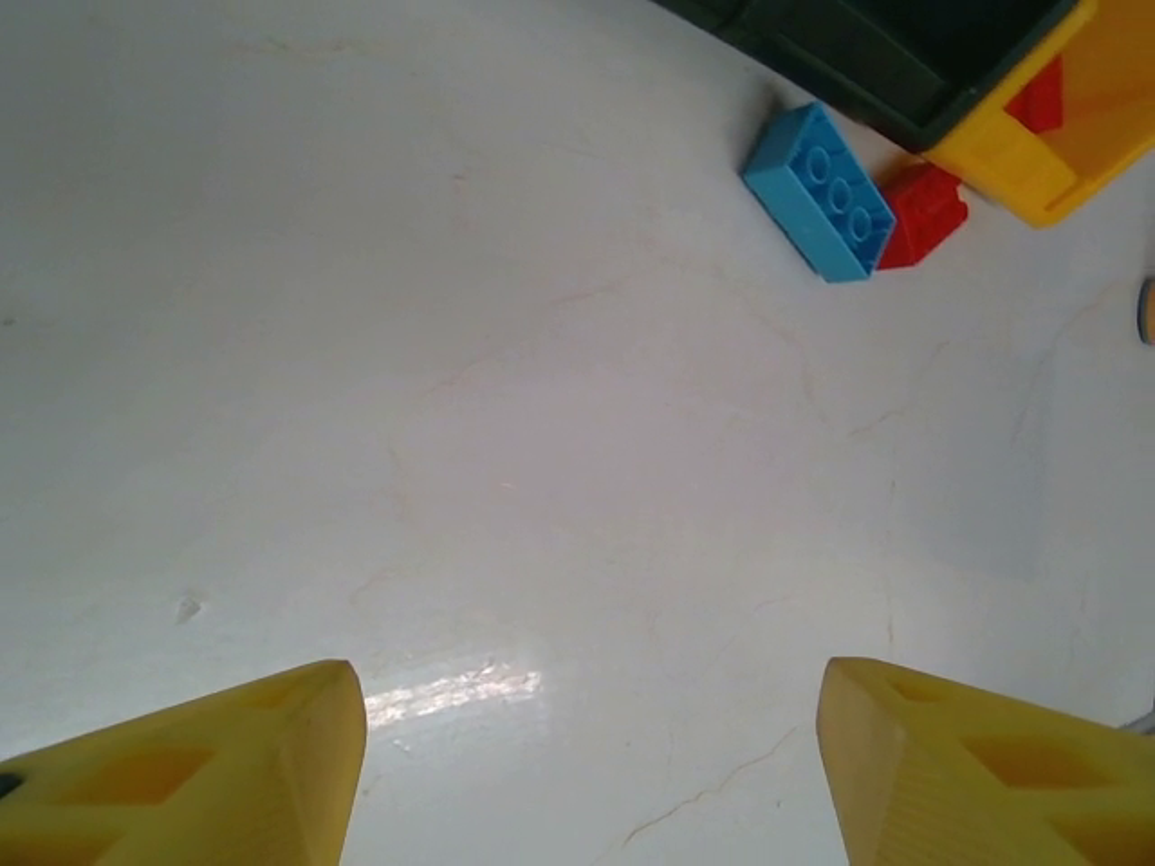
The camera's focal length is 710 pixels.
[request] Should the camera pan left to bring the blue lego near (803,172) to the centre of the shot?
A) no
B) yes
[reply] A
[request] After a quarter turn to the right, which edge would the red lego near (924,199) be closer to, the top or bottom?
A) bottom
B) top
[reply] A
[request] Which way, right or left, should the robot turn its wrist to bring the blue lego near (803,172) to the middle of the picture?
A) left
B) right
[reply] B
